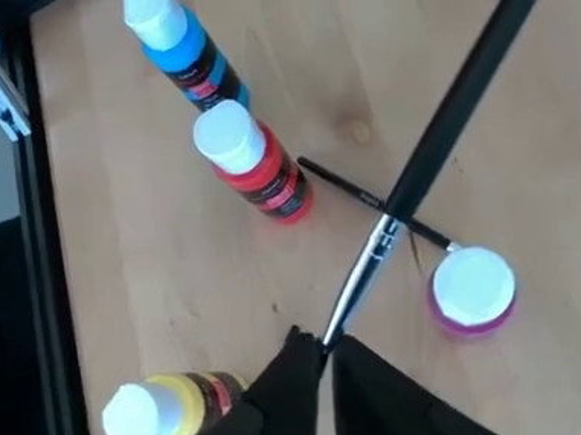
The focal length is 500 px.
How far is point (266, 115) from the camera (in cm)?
32.2
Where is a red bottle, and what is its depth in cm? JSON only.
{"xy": [238, 144], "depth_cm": 21.3}
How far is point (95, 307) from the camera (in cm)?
33.8
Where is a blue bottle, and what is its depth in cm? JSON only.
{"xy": [180, 48], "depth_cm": 25.7}
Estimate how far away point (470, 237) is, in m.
0.270
